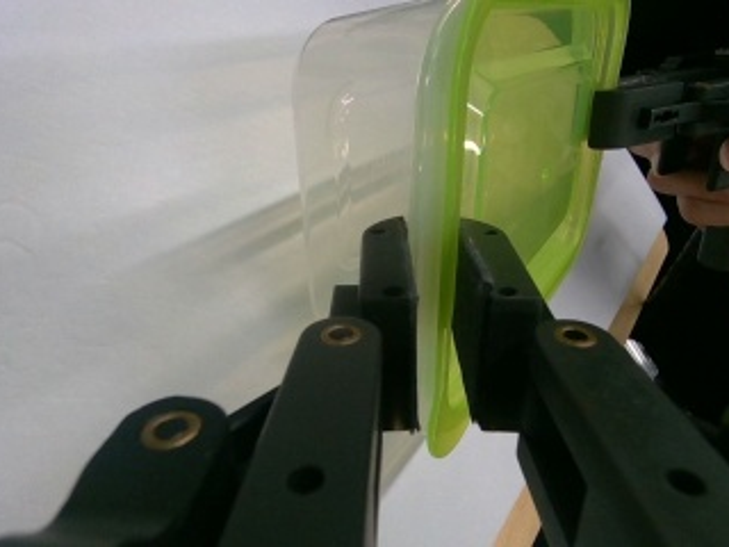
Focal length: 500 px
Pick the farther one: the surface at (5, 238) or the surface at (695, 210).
the surface at (695, 210)
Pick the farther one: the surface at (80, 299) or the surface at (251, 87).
the surface at (251, 87)
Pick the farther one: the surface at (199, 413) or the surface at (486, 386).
the surface at (486, 386)
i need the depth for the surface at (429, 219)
around 10.3 centimetres
